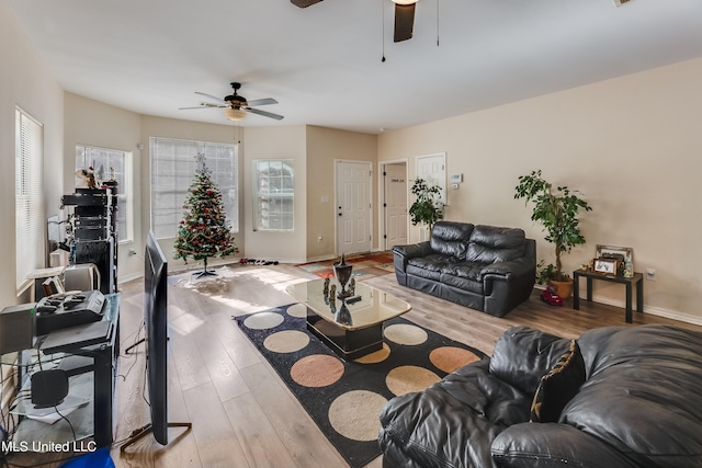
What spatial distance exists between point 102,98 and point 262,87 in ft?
7.77

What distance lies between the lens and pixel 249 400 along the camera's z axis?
205 centimetres

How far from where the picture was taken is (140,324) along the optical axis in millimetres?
3229

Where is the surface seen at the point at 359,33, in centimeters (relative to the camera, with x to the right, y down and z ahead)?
(7, -173, 264)

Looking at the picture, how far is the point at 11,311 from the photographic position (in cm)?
159

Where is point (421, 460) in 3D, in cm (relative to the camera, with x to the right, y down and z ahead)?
(25, 81, 109)

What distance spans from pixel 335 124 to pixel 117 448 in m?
5.48

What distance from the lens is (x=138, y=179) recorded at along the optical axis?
16.6 ft

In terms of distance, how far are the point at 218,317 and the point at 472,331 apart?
270cm

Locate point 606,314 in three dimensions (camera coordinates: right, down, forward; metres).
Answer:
(2.91, 0.91, 3.50)

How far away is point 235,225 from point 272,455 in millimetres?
5058

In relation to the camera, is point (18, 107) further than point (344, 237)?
No

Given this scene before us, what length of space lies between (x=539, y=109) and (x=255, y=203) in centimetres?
507

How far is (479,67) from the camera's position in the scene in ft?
11.0

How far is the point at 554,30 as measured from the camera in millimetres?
2600

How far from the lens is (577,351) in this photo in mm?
1184

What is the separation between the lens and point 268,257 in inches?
246

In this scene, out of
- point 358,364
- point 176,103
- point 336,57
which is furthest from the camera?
point 176,103

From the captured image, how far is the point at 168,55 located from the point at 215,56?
453 mm

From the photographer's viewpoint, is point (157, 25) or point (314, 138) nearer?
point (157, 25)

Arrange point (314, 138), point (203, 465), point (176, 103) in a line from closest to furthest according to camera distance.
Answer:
point (203, 465), point (176, 103), point (314, 138)

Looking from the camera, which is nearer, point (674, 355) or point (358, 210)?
point (674, 355)

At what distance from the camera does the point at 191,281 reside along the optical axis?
479 centimetres
